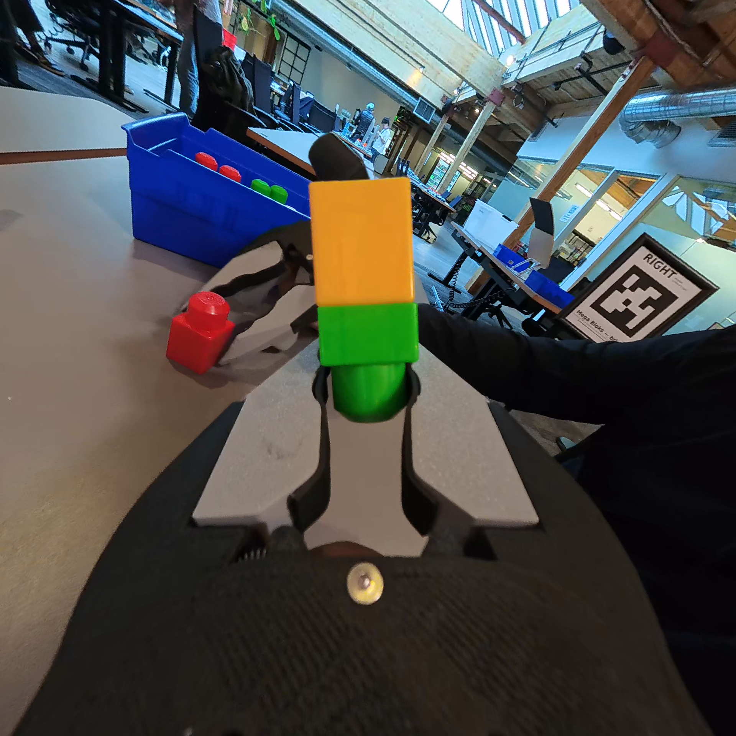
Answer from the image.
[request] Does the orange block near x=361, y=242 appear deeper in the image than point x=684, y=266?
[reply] no
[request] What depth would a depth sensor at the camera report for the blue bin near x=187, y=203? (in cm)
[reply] approx. 31.2 cm
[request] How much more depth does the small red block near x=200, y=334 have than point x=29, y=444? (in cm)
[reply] approx. 6.4 cm
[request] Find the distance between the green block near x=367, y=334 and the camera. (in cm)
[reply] approx. 10.0 cm
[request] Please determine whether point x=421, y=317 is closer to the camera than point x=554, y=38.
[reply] yes
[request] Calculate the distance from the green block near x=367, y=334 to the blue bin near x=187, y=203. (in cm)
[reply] approx. 32.0 cm
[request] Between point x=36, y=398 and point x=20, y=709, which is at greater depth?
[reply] point x=36, y=398
